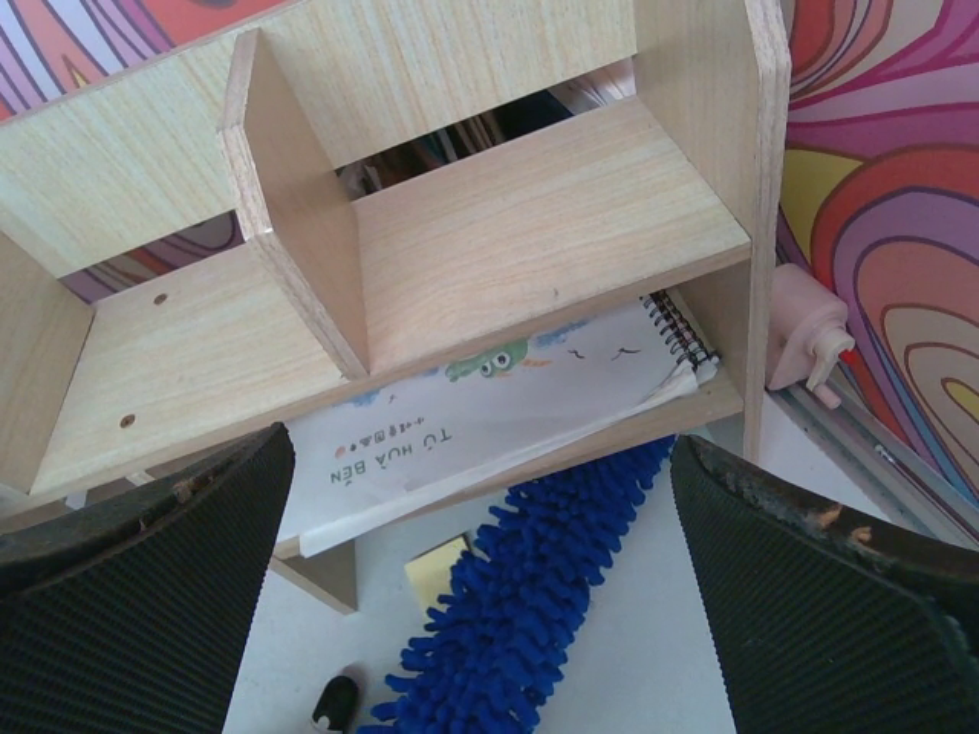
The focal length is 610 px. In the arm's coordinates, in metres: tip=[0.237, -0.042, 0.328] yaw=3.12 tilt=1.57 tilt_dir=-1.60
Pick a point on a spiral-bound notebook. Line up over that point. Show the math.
Spiral-bound notebook: pixel (490, 404)
Going straight down, the gripper lands at: (630, 707)
Error right in the image ≈ -0.051 m
Error up in the image ≈ 0.150 m
Image right, in the arm's axes = (cos(yaw), sin(yaw)) = (cos(3.12), sin(3.12)) = (-1.000, 0.022)
Image up, in the arm's axes = (-sin(yaw), cos(yaw)) = (-0.022, -1.000)
Move = error right × image right + error up × image up = -0.051 × (-1.000, 0.022) + 0.150 × (-0.022, -1.000) = (0.048, -0.151) m
Goal = tip + move = (0.237, -0.042) + (0.048, -0.151) = (0.285, -0.193) m
Distance to move = √(0.048² + (-0.151)²) = 0.158 m
Lined up to begin with (within 0.02 m)? 0.158 ≥ 0.02, so no
